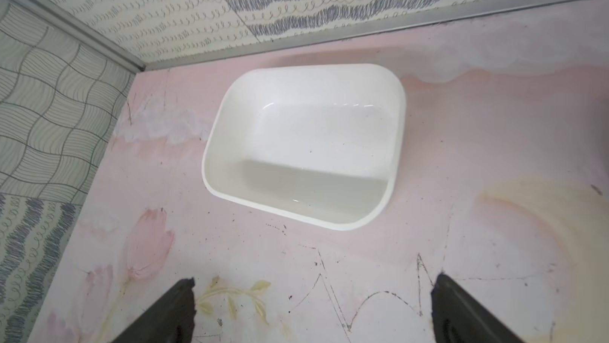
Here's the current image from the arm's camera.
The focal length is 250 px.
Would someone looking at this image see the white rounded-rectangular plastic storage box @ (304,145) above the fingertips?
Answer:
yes
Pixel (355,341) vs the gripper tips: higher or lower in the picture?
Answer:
lower
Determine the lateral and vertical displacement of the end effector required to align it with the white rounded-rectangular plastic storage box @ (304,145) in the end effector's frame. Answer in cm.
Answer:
0.9 to the left, 6.8 down
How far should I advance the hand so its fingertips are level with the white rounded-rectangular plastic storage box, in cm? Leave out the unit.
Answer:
25.5
